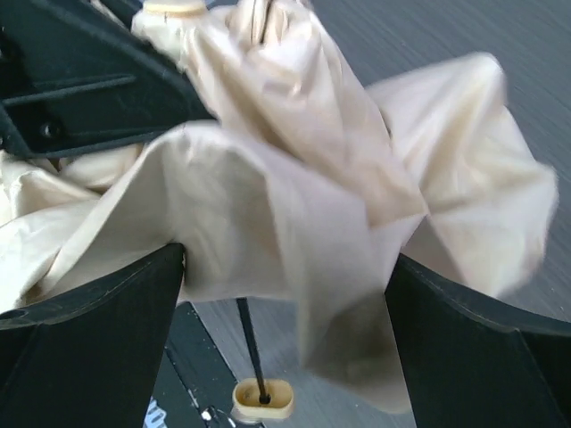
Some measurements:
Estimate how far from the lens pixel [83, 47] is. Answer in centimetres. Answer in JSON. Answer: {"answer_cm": 12.1}
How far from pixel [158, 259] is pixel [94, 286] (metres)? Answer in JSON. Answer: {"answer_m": 0.030}
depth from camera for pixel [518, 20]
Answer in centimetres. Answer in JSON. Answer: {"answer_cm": 50.8}
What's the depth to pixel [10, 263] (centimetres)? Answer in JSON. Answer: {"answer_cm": 11.6}
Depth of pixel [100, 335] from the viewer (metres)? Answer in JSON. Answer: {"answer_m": 0.085}
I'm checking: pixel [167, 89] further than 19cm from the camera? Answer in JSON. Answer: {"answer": false}
